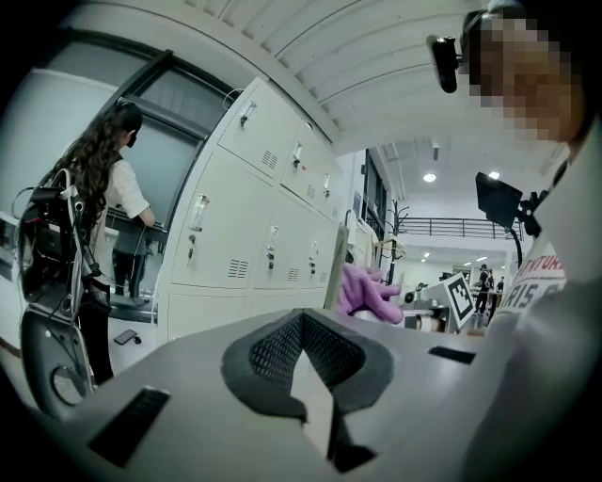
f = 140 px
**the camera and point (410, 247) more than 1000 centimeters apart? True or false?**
false

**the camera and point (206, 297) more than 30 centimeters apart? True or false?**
true

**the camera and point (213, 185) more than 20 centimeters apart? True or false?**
true

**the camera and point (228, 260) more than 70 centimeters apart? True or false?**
false

